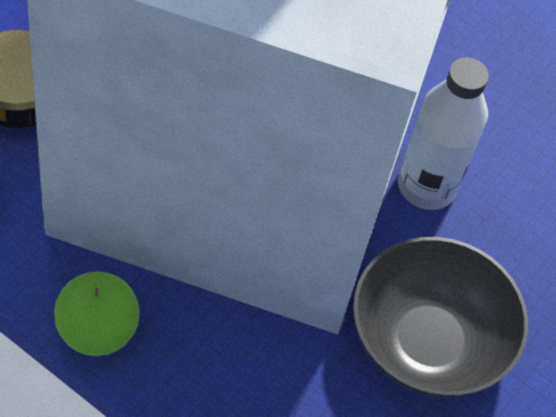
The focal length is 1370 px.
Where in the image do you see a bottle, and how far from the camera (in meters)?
(445,136), 1.073 meters

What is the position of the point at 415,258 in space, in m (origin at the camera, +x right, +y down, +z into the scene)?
(0.111, 0.040, 1.107)

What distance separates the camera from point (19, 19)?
4.008 ft

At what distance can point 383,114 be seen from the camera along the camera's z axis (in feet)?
2.764

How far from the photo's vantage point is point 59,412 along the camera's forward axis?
1848mm

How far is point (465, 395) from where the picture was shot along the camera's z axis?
1.034m

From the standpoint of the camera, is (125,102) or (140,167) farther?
(140,167)

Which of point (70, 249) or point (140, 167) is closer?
point (140, 167)

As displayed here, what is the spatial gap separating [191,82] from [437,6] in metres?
0.163

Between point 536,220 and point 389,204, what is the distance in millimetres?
127

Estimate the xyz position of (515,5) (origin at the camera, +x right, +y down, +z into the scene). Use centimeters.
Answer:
(22.4, -19.2, 129.4)

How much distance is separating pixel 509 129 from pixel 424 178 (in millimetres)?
131

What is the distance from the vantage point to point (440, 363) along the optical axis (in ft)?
3.555

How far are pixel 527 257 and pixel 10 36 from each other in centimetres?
47.6

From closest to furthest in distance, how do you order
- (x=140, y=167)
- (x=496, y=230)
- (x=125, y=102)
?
1. (x=125, y=102)
2. (x=140, y=167)
3. (x=496, y=230)

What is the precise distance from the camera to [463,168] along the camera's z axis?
111.9 centimetres

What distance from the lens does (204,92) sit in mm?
883

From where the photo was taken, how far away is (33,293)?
1.082 m
